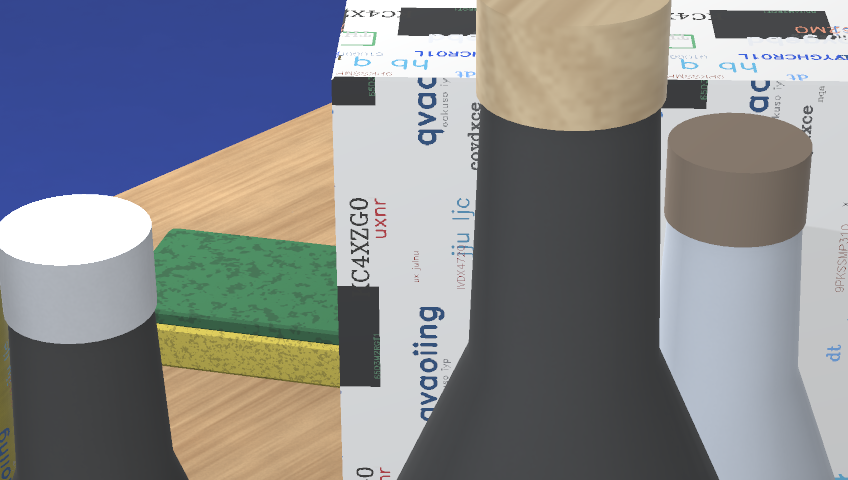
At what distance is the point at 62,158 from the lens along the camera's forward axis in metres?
2.565

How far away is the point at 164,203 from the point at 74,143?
5.592 ft

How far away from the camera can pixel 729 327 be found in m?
0.442

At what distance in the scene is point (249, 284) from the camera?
81.3 cm

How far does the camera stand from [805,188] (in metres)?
0.436

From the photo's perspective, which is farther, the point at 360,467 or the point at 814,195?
the point at 360,467

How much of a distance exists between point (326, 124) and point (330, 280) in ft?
0.667

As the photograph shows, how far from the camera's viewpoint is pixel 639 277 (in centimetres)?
33.4

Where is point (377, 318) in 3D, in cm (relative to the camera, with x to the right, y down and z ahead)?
(-1.2, 2.1, 56.2)

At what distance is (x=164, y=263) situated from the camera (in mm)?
828

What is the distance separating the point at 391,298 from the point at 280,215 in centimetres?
36.6

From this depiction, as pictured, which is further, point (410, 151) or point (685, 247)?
point (410, 151)

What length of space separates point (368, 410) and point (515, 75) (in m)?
0.270

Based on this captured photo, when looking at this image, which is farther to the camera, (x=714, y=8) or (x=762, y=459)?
(x=714, y=8)

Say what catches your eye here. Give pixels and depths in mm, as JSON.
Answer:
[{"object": "sponge", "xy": [248, 306], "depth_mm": 797}]

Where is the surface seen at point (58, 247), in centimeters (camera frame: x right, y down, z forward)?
(-6.9, 0.1, 39.9)

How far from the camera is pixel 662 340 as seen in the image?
1.494 feet

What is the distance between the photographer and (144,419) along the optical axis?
415 millimetres
